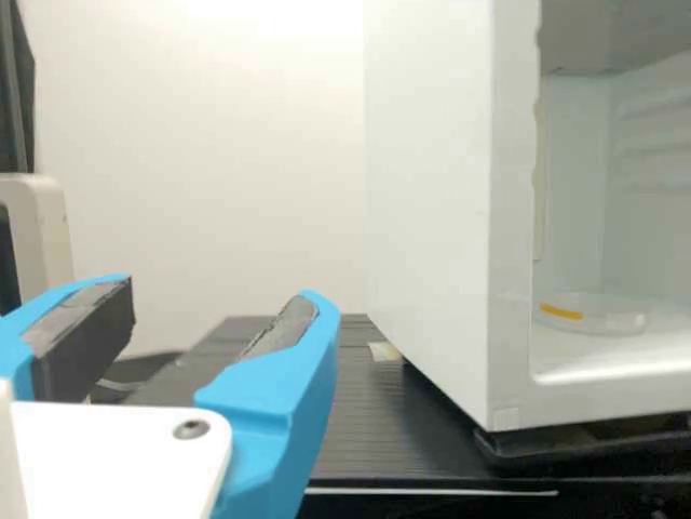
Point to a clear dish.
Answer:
[588,314]

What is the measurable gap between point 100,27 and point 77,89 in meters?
0.107

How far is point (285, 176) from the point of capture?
81.9cm

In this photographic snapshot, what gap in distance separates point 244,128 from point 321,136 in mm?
128

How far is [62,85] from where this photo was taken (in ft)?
2.644

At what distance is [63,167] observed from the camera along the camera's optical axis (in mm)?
821

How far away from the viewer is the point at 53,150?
0.818 m

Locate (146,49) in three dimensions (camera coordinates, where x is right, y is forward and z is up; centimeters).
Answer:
(-32.4, 79.7, 34.1)

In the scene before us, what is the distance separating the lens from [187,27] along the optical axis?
2.601ft

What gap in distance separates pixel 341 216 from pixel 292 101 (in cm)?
20.6

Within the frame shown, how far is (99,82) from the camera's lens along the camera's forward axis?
805 mm

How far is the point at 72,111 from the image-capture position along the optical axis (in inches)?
31.93

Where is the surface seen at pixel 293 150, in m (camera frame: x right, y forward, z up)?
(-0.087, 0.814, 0.180)

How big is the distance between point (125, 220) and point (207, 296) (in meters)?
0.189

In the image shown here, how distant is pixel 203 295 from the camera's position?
2.772 feet
